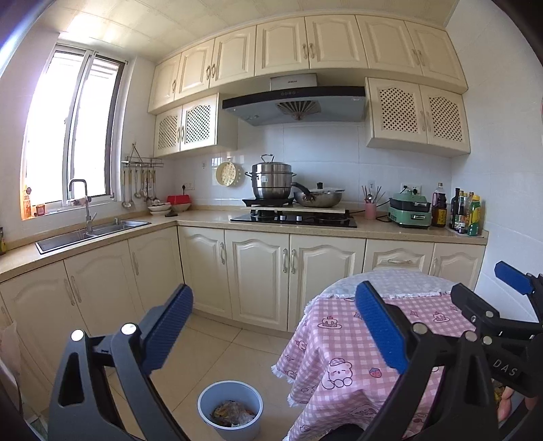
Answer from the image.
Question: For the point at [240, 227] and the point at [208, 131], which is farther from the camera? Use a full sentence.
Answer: Comparing how far the point at [240, 227] and the point at [208, 131] are from the camera, the farther is the point at [208, 131].

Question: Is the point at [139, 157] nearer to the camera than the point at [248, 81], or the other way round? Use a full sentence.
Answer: In the comparison between the point at [248, 81] and the point at [139, 157], the closer to the camera is the point at [248, 81].

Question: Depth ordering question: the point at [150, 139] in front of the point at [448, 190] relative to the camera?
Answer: nope

